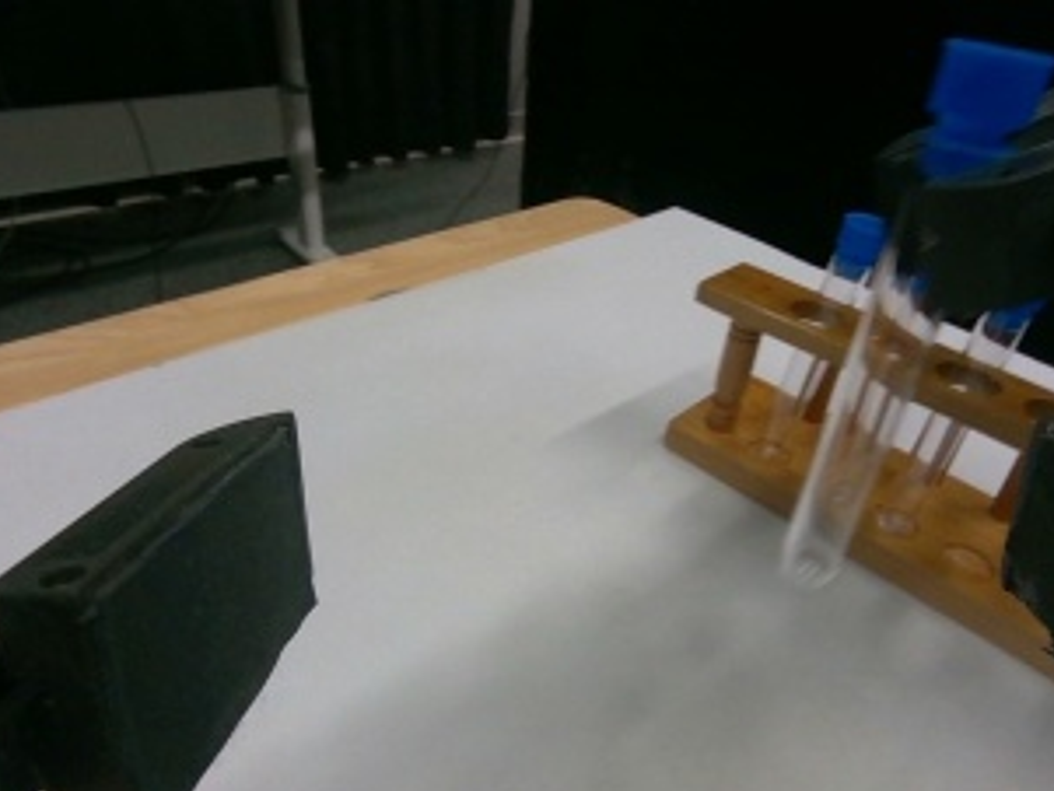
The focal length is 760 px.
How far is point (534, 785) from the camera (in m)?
0.220
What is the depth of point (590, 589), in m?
0.283
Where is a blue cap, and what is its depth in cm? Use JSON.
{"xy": [996, 78], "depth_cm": 11.4}
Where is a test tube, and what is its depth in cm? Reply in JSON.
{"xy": [859, 236], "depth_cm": 26.8}
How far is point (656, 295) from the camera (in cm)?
48.4
